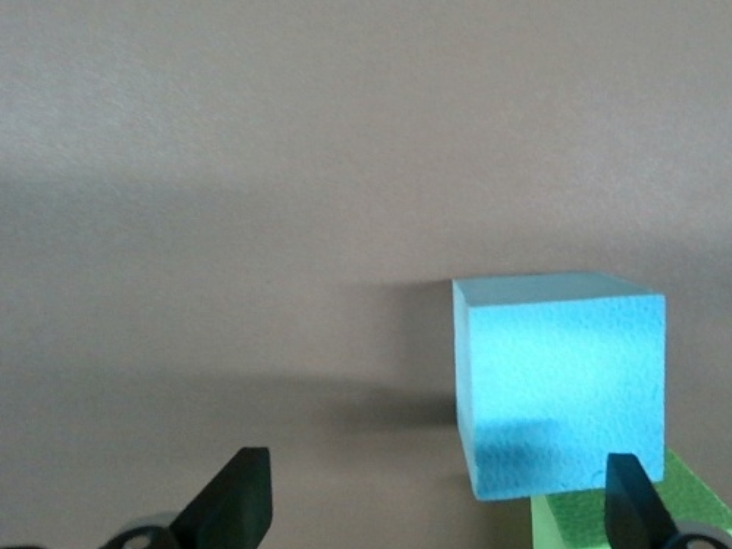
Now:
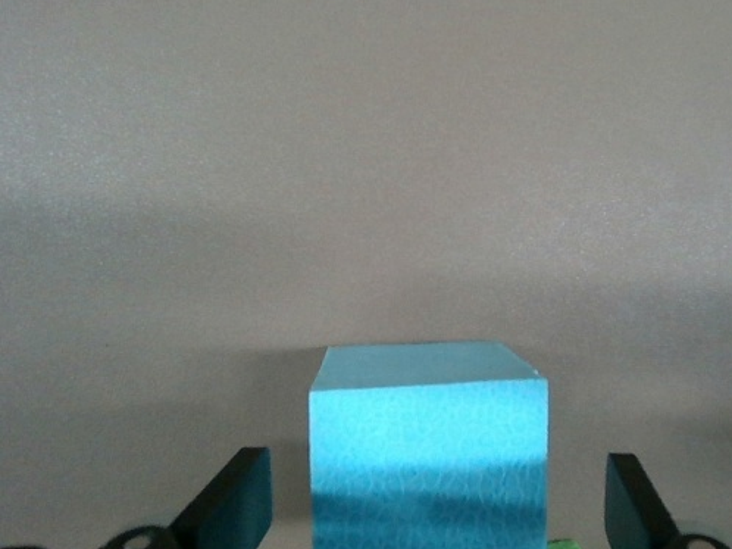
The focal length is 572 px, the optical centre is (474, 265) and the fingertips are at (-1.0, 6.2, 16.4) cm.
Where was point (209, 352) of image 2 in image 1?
[351, 286]
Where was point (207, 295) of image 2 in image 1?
[348, 236]
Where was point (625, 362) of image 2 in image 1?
[713, 288]
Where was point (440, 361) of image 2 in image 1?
[561, 286]
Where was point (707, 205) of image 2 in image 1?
out of view
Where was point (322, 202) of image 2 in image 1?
[443, 151]
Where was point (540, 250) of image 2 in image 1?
[635, 189]
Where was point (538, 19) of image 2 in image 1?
out of view
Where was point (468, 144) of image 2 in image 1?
[569, 94]
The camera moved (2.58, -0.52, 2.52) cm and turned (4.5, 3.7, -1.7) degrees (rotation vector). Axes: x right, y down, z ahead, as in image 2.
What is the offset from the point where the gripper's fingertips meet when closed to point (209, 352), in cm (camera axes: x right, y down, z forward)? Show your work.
Same point in image 1: (351, 286)
Lens distortion: small
Without the rotation = (351, 286) rotated by (-4.5, -3.7, 1.7) degrees = (310, 328)
Disparity in x = 310 − 209 = 101 px
Pixels from centre = 310 − 474 = -164 px
Depth = (focal length × move right − pixels from centre × move ahead) ÷ disparity = (572 × 2.58 − (-164) × 2.52) ÷ 101 = (1475.76 − (-413.28)) ÷ 101 = 1889.04 ÷ 101 = 18.7 cm
Right of the camera = (x − centre x) × depth ÷ focal length = (209 − 474) × 18.7 ÷ 572 = -8.7 cm
Down from the camera = (y − centre y) × depth ÷ focal length = (352 − 265) × 18.7 ÷ 572 = 2.8 cm
Offset = (right, down, depth) − fingertips = (-8.7, 2.8, 18.7) − (-1.0, 6.2, 16.4) = (-7.7, -3.4, 2.3) cm
Between the fingers? no
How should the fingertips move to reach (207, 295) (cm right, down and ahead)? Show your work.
Same point in image 1: (348, 236)
Lens distortion: small
Without the rotation = (348, 236) rotated by (-4.5, -3.7, 1.7) degrees = (309, 277)
Disparity in x = 309 − 207 = 102 px
Pixels from centre = 309 − 474 = -165 px
Depth = (focal length × move right − pixels from centre × move ahead) ÷ disparity = (572 × 2.58 − (-165) × 2.52) ÷ 102 = (1475.76 − (-415.8)) ÷ 102 = 1891.56 ÷ 102 = 18.5 cm
Right of the camera = (x − centre x) × depth ÷ focal length = (207 − 474) × 18.5 ÷ 572 = -8.6 cm
Down from the camera = (y − centre y) × depth ÷ focal length = (295 − 265) × 18.5 ÷ 572 = 1.0 cm
Offset = (right, down, depth) − fingertips = (-8.6, 1.0, 18.5) − (-1.0, 6.2, 16.4) = (-7.6, -5.2, 2.1) cm
Between the fingers? no
